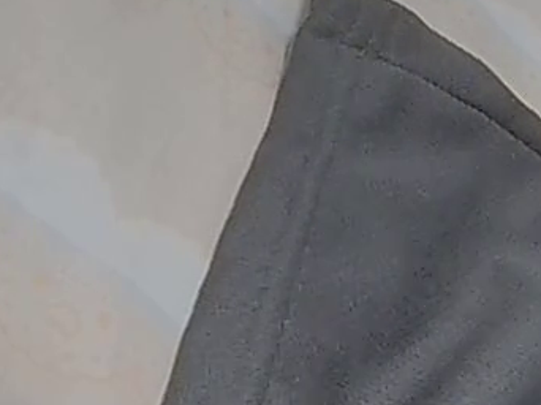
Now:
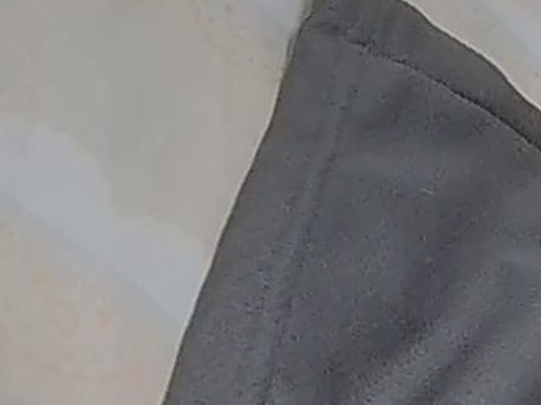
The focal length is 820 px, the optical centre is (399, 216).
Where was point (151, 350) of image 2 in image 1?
[150, 350]
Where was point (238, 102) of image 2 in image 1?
[236, 105]
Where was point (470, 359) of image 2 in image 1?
[465, 360]
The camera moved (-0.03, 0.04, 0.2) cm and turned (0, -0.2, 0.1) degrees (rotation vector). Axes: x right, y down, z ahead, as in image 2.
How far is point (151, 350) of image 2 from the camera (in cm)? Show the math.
Same point in image 1: (150, 350)
Lens distortion: too large to triangulate
Estimated depth ≈ 13.0 cm
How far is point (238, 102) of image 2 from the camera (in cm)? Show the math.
Same point in image 1: (236, 105)
Lens distortion: small
Corrected for the turn = (236, 105) rotated by (0, 0.2, -0.1) degrees = (239, 105)
Disparity in y = 105 - 102 = 3 px, too small to triangulate
Estimated depth ≈ 16.7 cm
